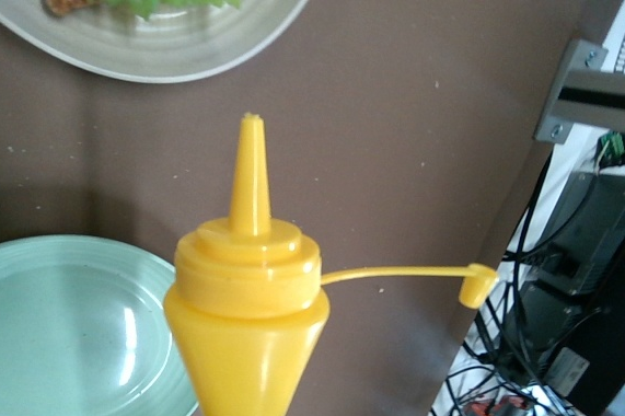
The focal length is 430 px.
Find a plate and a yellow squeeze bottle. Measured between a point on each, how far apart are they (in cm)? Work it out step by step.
Plate: pixel (54, 369), depth: about 29.2 cm
Yellow squeeze bottle: pixel (246, 301), depth: about 10.2 cm
Offset in the image plane: about 16.1 cm
Depth offset = 29.2 - 10.2 = 19.0 cm
Distance = sqrt(offset in the image plane^2 + depth offset^2) = sqrt(16.1^2 + 19.0^2) = 24.9 cm
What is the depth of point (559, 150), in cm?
41.1
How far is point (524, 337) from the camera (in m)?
0.45
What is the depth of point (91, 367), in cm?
30.3
